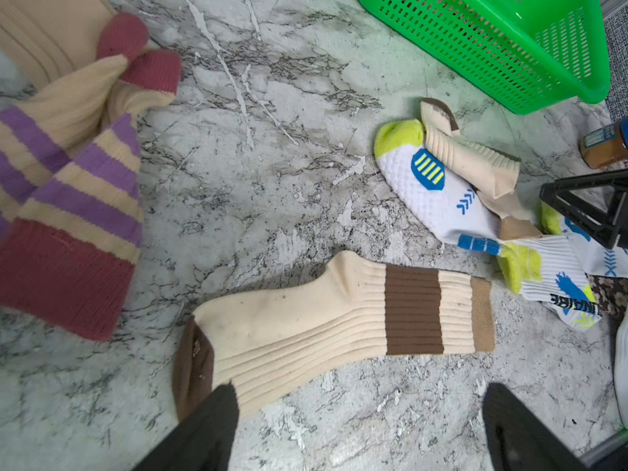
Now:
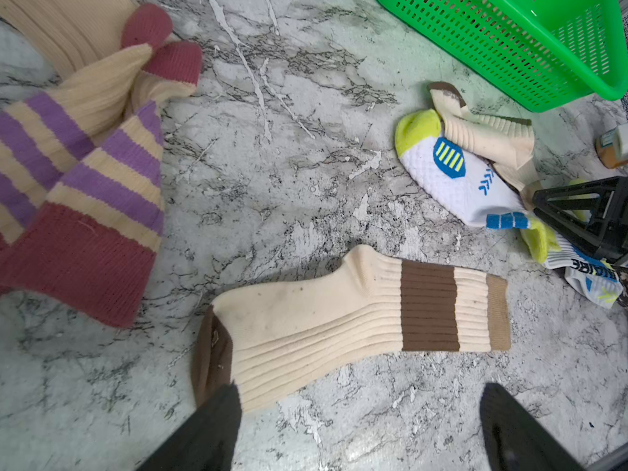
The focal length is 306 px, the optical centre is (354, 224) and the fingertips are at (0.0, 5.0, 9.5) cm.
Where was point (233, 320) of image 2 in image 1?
[216, 330]
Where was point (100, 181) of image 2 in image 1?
[74, 196]
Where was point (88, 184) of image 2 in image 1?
[62, 199]
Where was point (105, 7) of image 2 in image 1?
[79, 16]
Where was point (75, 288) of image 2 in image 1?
[51, 303]
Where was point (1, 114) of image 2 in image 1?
out of view
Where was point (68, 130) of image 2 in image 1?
[41, 144]
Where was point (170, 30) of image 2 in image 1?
[147, 39]
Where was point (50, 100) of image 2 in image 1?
[22, 114]
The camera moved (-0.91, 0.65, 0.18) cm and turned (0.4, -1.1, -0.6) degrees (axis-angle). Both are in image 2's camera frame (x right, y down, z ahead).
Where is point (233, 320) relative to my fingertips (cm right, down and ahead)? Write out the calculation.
Match in image 1: (216, 330)
Lens distortion: small, but non-square pixels can throw off triangulation
Depth by eye ≈ 21.0 cm
Right of the camera ≈ -8.3 cm
Down from the camera ≈ 6.2 cm
From the fingertips = (right, down, depth) - fingertips = (-8.3, 6.2, 21.0) - (0.0, 5.0, 9.5) = (-8.3, 1.2, 11.5) cm
Between the fingers? no
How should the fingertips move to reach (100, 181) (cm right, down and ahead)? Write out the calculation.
Match in image 1: (74, 196)
Lens distortion: small
Corrected for the turn = (74, 196) rotated by (-0.4, 1.1, 0.6) degrees = (85, 196)
Parallax in x = 85 - 100 = -15 px
Pixels from centre = 85 - 354 = -269 px
Depth = (focal length × move right - pixels from centre × move ahead) / parallax = (306 × (-0.91) - (-269) × 0.18) / (-15) = (-278.46 - (-48.42)) / (-15) = -230.04 / (-15) = 15.3 cm
Right of the camera ≈ -12.8 cm
Down from the camera ≈ -2.0 cm
From the fingertips = (right, down, depth) - fingertips = (-12.8, -2.0, 15.3) - (0.0, 5.0, 9.5) = (-12.8, -7.0, 5.8) cm
Between the fingers? no
